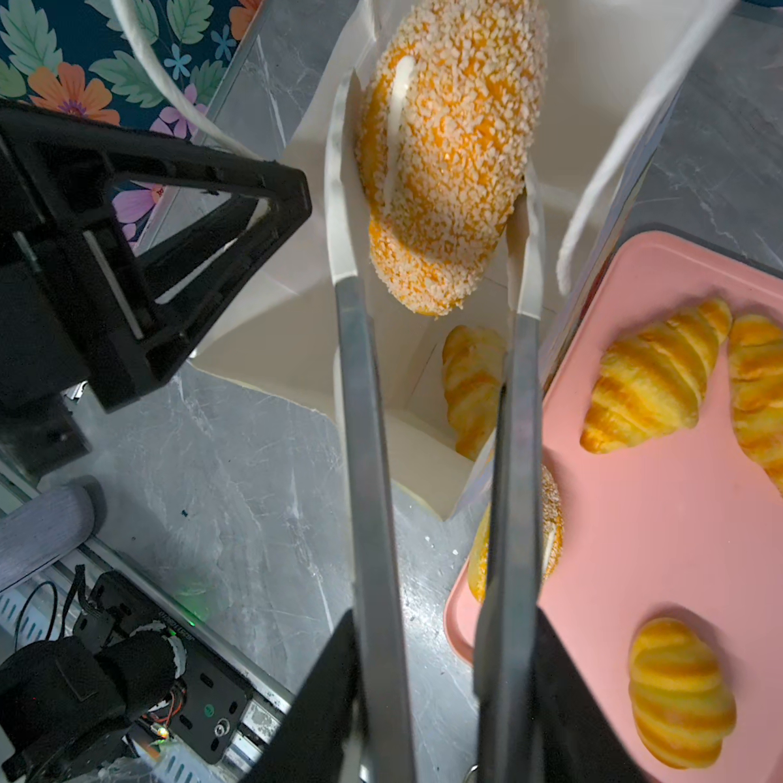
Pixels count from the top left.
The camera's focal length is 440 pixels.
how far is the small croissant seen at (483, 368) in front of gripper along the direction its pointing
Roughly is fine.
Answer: 24 cm
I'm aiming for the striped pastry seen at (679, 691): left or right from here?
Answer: right
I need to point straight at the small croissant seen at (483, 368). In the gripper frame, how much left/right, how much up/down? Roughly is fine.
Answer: right by 4 cm, then down by 6 cm
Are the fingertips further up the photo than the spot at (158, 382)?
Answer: no
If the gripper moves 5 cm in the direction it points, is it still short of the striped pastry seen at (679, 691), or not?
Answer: yes
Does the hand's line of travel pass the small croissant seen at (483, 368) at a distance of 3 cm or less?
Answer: no
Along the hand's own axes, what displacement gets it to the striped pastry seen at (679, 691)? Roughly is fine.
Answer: right by 17 cm, then down by 23 cm, then forward by 12 cm
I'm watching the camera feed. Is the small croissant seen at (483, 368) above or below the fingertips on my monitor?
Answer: above
